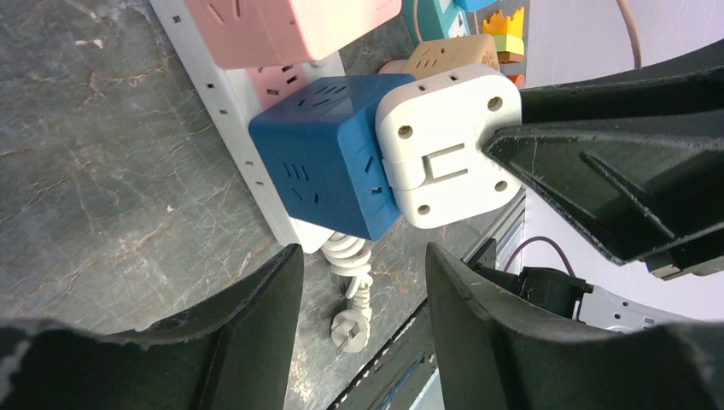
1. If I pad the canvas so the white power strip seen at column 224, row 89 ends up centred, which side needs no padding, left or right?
Right
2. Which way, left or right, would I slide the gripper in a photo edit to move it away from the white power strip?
Right
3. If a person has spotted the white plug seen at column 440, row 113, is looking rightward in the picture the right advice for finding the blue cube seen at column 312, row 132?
No
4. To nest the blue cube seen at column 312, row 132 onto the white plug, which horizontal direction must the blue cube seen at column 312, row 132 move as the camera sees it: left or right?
Right
